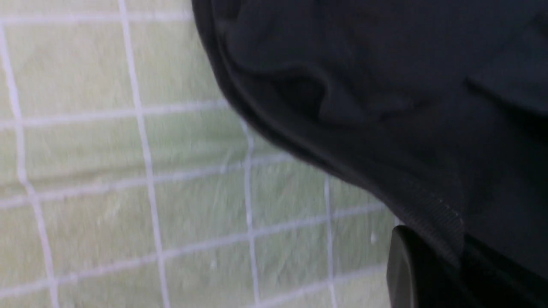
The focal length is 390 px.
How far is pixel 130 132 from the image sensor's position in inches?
7.13

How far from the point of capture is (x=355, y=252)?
242mm

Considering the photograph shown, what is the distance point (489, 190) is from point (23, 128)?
25.8 centimetres

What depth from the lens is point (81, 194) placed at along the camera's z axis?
177 mm

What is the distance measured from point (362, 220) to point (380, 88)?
3.20 inches

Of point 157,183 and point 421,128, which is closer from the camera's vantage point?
point 157,183

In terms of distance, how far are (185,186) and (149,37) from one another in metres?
0.073

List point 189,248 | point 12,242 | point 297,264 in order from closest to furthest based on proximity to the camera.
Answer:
point 12,242
point 189,248
point 297,264

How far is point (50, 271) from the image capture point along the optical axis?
17.8 centimetres

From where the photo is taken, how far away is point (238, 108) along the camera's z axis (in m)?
0.198

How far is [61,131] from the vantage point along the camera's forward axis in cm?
17.0

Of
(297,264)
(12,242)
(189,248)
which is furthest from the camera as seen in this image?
(297,264)

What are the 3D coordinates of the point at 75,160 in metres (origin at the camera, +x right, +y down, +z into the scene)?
(-0.089, 0.001, 0.174)

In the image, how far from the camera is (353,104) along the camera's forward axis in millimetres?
217

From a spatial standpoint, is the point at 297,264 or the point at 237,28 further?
the point at 297,264

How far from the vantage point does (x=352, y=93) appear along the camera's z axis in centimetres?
21.8

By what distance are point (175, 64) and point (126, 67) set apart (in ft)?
0.072

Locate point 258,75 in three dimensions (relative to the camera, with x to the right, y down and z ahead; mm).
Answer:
(-9, -43, 199)

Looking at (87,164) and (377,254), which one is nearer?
(87,164)

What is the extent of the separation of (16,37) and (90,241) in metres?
0.094

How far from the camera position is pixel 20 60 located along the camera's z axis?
0.526 feet

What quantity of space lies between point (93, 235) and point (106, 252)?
11mm

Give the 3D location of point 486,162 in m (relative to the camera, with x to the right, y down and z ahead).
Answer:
(0.134, 0.003, 0.248)
